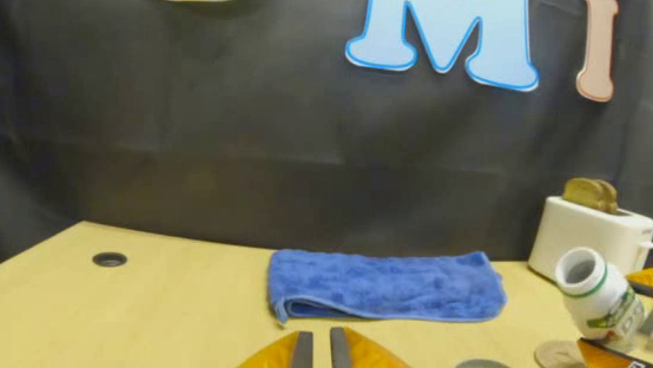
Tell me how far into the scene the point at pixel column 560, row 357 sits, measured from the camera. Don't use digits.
thirty-seven centimetres
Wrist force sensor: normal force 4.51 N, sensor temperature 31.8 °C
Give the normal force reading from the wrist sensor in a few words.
4.51 N
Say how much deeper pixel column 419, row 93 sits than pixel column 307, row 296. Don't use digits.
eighteen centimetres
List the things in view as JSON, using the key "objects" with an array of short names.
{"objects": ["folded blue towel", "white toaster with bread slices", "white bottle", "light wooden table", "black backdrop", "letter cutouts", "gripper fingers", "round disc"]}
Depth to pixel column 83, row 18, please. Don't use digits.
fifty-three centimetres
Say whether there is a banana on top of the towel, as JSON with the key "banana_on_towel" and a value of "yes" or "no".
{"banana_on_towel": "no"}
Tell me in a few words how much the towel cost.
Can't tell from the photo.
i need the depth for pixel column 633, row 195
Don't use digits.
seventy-four centimetres
